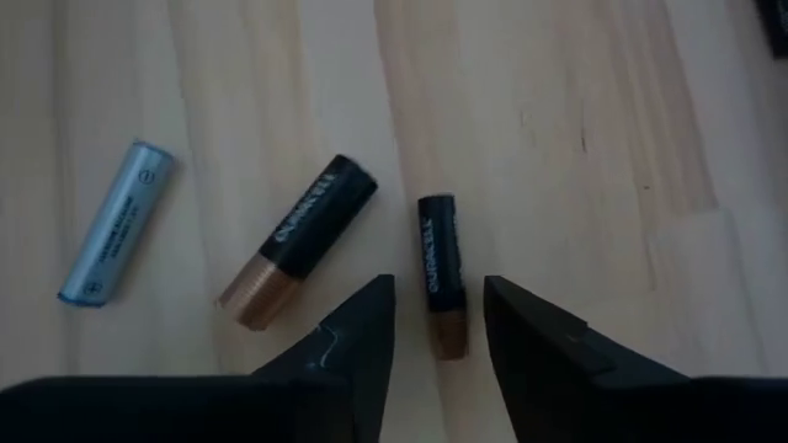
To place the silvery-blue battery at <140, 179> at the Duracell battery at <266, 282>, which direction across the image would it travel, left or right?
A. right
B. left
Answer: A
In this photo, which way must the Duracell battery at <266, 282> travel vertically to reach the silvery-blue battery at <140, 179>: up or down?
A. up
B. down
Answer: A
